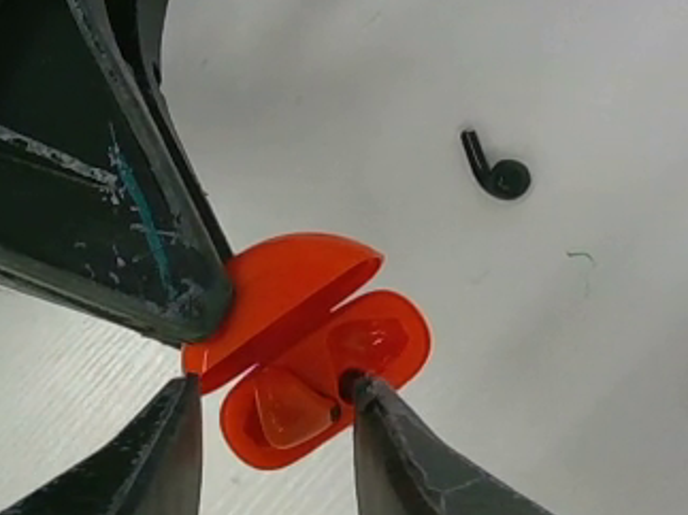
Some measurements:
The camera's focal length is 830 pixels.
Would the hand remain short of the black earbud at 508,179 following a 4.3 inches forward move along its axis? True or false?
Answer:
True.
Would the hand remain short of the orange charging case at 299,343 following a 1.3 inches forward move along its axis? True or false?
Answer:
False.
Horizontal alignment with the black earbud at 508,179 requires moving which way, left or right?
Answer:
Right, I think.
